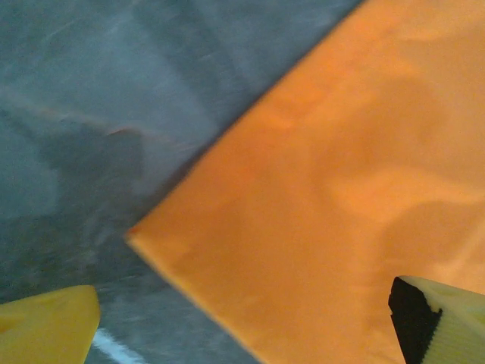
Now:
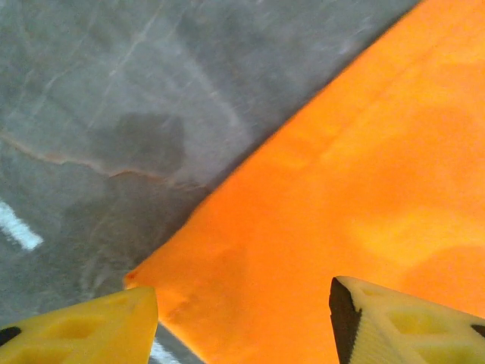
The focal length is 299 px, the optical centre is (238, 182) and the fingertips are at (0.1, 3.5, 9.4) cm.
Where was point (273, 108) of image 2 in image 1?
[260, 73]
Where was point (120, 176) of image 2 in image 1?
[118, 134]
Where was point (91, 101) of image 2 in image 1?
[88, 60]
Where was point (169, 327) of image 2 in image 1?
[174, 279]
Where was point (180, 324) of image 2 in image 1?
[184, 276]
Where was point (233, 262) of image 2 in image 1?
[228, 218]
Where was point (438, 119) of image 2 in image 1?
[404, 88]
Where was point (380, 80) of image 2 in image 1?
[355, 50]
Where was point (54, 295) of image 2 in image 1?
[55, 254]
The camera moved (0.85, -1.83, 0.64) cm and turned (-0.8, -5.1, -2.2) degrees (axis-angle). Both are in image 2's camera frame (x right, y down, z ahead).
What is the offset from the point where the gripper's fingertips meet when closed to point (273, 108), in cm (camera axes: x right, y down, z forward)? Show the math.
Match in image 1: (260, 73)
Lens distortion: small
Without the rotation = (260, 73) rotated by (0.8, 5.1, 2.2) degrees = (292, 68)
Shift in y = 68 - 108 = -40 px
Pixels from centre = 68 - 182 = -114 px
Depth = (focal length * move down - pixels from centre * move ahead) / shift = (299 * (-1.83) - (-114) * 0.64) / (-40) = (-547.17 - (-72.96)) / (-40) = -474.21 / (-40) = 11.9 cm
Right of the camera = (x - centre x) * depth / focal length = (273 - 238) * 11.9 / 299 = 1.4 cm
Down from the camera = (y - centre y) * depth / focal length = (108 - 182) * 11.9 / 299 = -2.9 cm
From the fingertips = (right, down, depth) - fingertips = (1.4, -2.9, 11.9) - (0.1, 3.5, 9.4) = (1.3, -6.4, 2.5) cm
Between the fingers? no
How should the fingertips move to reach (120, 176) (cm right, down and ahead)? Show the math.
Match in image 1: (118, 134)
Lens distortion: small
Without the rotation = (118, 134) rotated by (0.8, 5.1, 2.2) degrees = (150, 127)
Shift in y = 127 - 176 = -49 px
Pixels from centre = 127 - 182 = -55 px
Depth = (focal length * move down - pixels from centre * move ahead) / shift = (299 * (-1.83) - (-55) * 0.64) / (-49) = (-547.17 - (-35.2)) / (-49) = -511.97 / (-49) = 10.4 cm
Right of the camera = (x - centre x) * depth / focal length = (120 - 238) * 10.4 / 299 = -4.1 cm
Down from the camera = (y - centre y) * depth / focal length = (176 - 182) * 10.4 / 299 = -0.2 cm
From the fingertips = (right, down, depth) - fingertips = (-4.1, -0.2, 10.4) - (0.1, 3.5, 9.4) = (-4.2, -3.7, 1.0) cm
Between the fingers? no
